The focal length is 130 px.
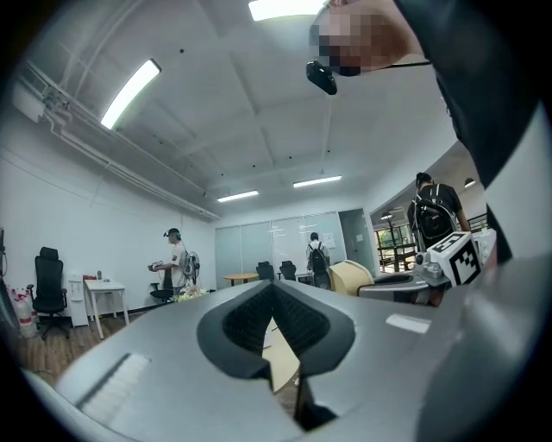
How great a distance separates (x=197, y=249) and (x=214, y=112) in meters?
4.35

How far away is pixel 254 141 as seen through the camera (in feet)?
10.20

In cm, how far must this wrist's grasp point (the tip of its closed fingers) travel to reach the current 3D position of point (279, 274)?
426.9

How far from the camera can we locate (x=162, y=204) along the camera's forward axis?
124.96 inches

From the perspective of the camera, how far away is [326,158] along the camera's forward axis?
3891 millimetres

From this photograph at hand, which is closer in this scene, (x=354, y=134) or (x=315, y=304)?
(x=315, y=304)

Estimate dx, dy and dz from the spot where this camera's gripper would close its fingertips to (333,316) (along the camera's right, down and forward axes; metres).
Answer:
(0.022, -0.004, -0.056)

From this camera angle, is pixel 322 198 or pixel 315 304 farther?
pixel 322 198

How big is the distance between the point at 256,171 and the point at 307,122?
224.3 centimetres

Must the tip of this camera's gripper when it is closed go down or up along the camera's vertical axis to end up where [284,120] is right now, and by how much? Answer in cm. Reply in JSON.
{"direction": "up", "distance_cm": 238.1}

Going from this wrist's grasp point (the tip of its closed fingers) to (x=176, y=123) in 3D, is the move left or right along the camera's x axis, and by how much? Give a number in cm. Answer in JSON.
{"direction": "left", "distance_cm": 221.8}

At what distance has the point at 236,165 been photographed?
12.767ft

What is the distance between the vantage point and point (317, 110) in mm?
2354

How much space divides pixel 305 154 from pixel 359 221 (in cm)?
325.4

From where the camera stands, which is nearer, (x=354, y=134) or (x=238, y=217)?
(x=354, y=134)

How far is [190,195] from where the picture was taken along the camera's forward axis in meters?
4.14

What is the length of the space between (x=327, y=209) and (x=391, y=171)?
2.50 m

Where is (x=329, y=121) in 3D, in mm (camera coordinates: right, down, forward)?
(1331, -2392, 2581)

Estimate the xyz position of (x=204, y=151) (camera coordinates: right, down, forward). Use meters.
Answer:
(-1.936, -1.890, 3.120)

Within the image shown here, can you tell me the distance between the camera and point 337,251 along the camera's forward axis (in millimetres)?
4129

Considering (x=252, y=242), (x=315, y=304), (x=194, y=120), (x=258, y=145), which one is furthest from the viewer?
(x=252, y=242)

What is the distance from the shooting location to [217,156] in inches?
134.24

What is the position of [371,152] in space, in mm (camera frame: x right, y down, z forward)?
(3302, -2284, 3526)

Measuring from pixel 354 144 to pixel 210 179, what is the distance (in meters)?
4.96

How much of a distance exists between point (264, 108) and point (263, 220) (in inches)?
145.20

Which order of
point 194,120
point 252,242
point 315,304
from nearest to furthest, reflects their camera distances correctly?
point 315,304
point 194,120
point 252,242

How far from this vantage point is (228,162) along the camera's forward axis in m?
3.72
